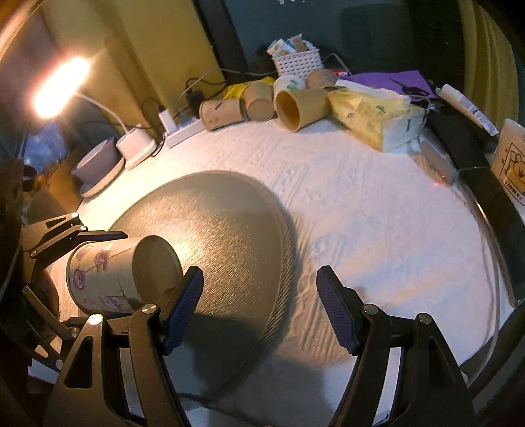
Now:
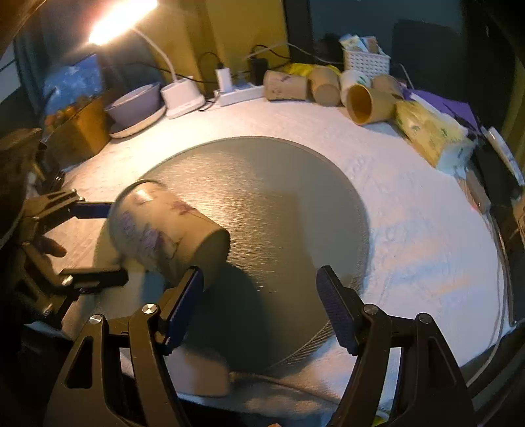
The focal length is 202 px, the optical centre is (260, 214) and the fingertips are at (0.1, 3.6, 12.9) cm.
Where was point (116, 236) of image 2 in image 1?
[76, 298]
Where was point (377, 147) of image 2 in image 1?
[312, 150]
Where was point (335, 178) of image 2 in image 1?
[261, 199]
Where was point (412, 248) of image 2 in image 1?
[351, 255]
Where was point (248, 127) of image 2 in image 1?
[189, 165]
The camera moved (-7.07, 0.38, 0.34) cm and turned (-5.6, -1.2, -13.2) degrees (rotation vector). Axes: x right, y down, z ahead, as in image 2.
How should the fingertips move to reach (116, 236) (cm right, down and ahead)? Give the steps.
Same point in image 1: (76, 298)
Lens distortion: too large to triangulate
Depth ≈ 12.9 cm
Right of the camera ≈ -11.4 cm
Down from the camera ≈ 1.8 cm
From the fingertips = (right, down, depth) - fingertips = (-11.4, 1.8, 12.9) - (0.1, 3.6, 12.9) = (-11.5, -1.8, 0.0) cm
Between the fingers? no
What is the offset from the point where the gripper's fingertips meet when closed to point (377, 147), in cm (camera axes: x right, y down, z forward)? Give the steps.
Same point in image 1: (312, 150)
Lens distortion: too large to triangulate
Depth ≈ 23.8 cm
Right of the camera ≈ 16.4 cm
Down from the camera ≈ -9.4 cm
From the fingertips = (right, down, depth) - fingertips = (16.4, -9.4, 23.8) - (0.1, 3.6, 12.9) = (16.3, -13.0, 10.9) cm
Between the fingers? no
